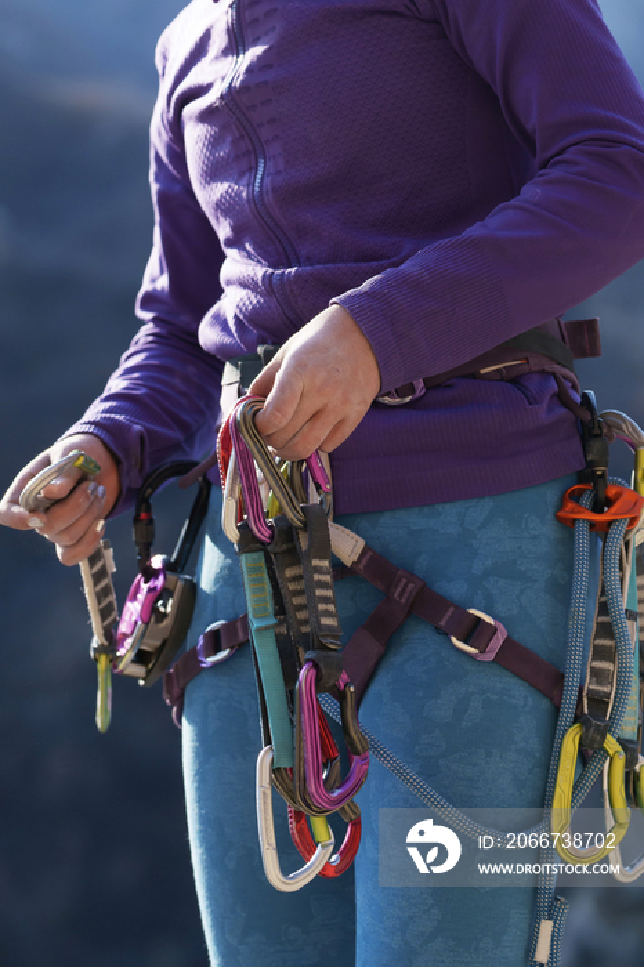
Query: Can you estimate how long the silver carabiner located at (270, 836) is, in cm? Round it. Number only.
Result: 10
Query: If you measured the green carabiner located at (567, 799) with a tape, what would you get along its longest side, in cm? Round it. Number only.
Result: 10
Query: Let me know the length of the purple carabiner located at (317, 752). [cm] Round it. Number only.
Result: 10
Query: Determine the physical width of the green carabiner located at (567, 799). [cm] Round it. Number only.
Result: 5
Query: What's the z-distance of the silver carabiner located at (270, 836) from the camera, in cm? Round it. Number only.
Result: 87
